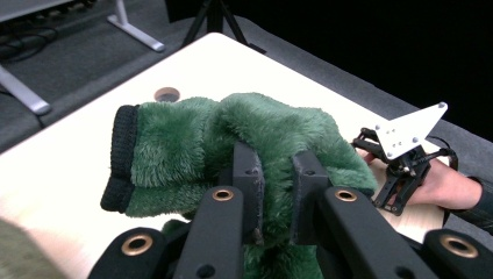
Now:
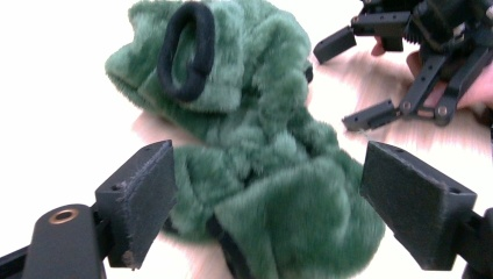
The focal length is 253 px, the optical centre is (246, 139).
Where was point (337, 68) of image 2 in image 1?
hidden
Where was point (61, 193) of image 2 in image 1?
hidden
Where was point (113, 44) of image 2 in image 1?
hidden
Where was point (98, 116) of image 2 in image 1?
hidden
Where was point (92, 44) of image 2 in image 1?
hidden
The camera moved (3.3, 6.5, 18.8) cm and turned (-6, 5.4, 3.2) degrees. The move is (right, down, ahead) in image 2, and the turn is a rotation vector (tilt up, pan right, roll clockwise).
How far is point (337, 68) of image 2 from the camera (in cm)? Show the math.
Same point in image 1: hidden, so can't triangulate
Depth: about 27.4 cm
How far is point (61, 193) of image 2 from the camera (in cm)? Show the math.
Same point in image 1: hidden, so can't triangulate
Depth: about 15.7 cm
